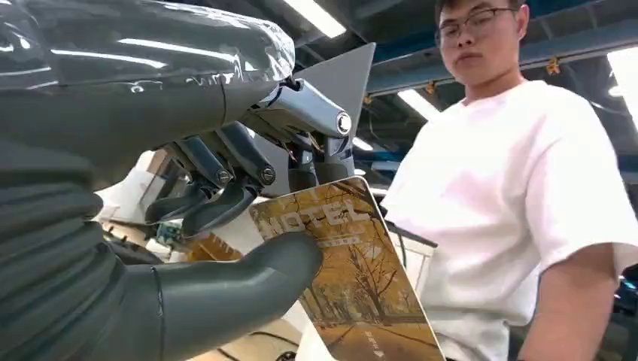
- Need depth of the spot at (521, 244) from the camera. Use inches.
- 20.8 inches
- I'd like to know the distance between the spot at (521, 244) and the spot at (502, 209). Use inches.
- 2.4 inches
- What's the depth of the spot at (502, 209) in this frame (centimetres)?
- 53.9 centimetres
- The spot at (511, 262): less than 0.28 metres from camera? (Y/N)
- N
